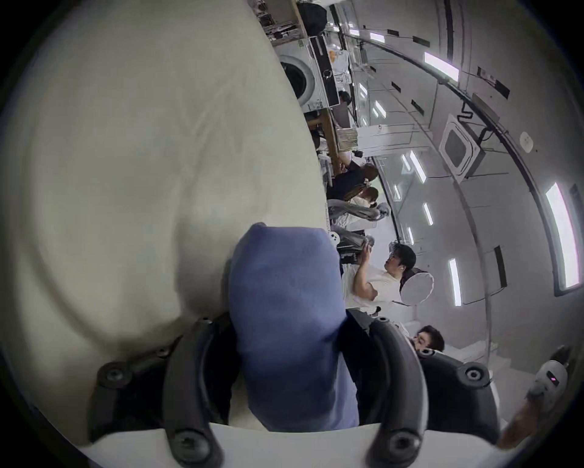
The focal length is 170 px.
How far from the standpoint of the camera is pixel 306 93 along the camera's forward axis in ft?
3.21

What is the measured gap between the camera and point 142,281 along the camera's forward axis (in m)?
0.06

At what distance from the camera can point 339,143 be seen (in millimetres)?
1427

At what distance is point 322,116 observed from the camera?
1.19 m

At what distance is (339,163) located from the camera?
1.58 m

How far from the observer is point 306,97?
1001 mm
